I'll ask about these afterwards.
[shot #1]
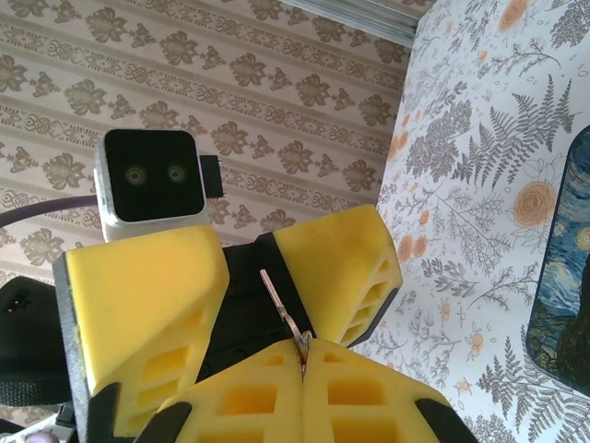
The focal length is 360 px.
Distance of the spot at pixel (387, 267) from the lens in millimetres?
Looks like 120 mm.
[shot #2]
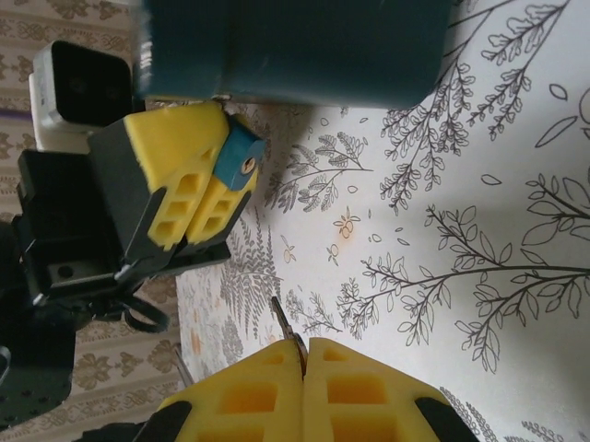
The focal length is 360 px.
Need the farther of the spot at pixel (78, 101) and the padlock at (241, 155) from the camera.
I think the spot at pixel (78, 101).
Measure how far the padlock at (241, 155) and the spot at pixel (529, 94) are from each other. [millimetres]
I'd say 95 mm.
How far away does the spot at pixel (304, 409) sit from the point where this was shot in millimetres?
It's roughly 62 mm from the lens.
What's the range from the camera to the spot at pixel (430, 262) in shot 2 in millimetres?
111 mm or so.
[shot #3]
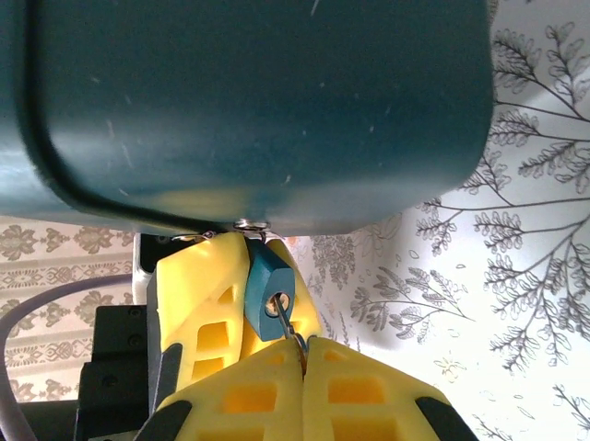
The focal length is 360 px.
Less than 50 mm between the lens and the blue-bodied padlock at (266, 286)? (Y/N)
N
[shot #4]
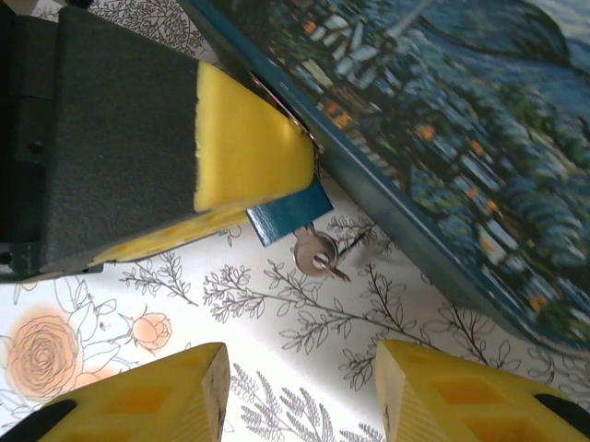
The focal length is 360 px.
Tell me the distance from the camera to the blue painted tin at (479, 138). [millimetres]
Close to 71 mm.
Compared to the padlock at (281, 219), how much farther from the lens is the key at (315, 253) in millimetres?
43 mm behind.
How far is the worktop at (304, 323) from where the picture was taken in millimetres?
Roughly 145 mm.
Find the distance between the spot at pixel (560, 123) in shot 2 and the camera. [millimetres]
Looks like 76 mm.
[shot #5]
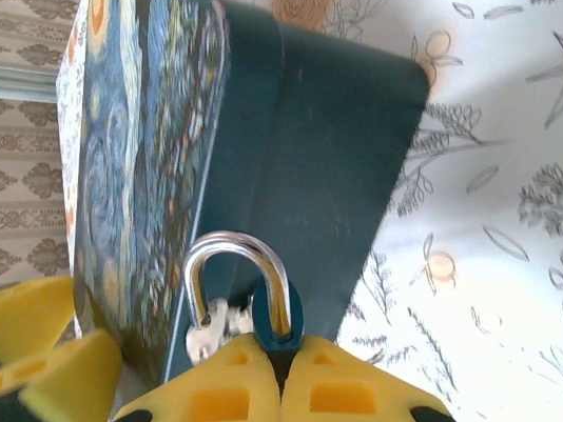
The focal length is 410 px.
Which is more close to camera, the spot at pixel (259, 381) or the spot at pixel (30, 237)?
The spot at pixel (259, 381), by the look of it.
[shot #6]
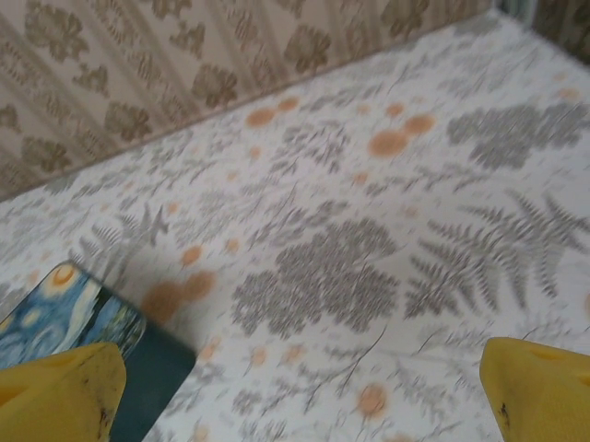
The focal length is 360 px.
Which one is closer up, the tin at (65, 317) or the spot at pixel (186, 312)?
The tin at (65, 317), by the look of it.
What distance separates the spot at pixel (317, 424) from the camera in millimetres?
Roughly 246 mm.
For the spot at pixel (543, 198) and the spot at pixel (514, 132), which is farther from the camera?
The spot at pixel (514, 132) is further away.
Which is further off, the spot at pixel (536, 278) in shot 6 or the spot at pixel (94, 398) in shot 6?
The spot at pixel (536, 278) in shot 6, by depth.
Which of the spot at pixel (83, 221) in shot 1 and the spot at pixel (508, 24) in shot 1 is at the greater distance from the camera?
The more distant is the spot at pixel (83, 221) in shot 1.
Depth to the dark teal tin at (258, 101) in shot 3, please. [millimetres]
48 mm.
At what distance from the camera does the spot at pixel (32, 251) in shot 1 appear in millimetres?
642 mm.
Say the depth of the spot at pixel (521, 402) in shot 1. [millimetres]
Roughly 266 mm from the viewpoint.
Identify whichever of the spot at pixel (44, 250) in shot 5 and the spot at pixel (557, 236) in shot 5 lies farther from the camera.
The spot at pixel (44, 250) in shot 5, by depth.
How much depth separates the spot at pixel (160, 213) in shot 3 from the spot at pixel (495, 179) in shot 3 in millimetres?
by 41 mm
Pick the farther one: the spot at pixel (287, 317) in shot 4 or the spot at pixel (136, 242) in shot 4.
I'd go with the spot at pixel (287, 317) in shot 4.
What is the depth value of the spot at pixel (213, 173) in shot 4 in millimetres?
Maybe 81 mm.
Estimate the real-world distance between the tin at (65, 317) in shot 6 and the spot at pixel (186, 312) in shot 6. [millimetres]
Around 97 mm.
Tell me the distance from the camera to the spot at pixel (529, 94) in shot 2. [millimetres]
About 82 mm from the camera.
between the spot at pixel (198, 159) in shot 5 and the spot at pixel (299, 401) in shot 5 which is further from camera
The spot at pixel (198, 159) in shot 5 is further.
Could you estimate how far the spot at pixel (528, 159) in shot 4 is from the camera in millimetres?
Maybe 69 mm.
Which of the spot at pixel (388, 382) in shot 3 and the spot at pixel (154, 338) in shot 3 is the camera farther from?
The spot at pixel (154, 338) in shot 3, by depth.
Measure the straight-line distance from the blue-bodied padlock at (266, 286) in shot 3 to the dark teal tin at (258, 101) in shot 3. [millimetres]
Around 64 mm, point to point.
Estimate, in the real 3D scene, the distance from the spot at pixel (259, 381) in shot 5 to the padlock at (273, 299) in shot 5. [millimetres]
Close to 18 mm.
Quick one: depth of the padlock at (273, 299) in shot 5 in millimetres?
I'd estimate 85 mm.
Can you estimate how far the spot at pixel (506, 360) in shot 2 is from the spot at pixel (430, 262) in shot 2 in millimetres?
About 33 mm apart.
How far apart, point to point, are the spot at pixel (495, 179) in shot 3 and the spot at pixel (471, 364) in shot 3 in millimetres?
I get 68 mm.
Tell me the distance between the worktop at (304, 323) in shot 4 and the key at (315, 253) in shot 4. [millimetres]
Approximately 28 mm.
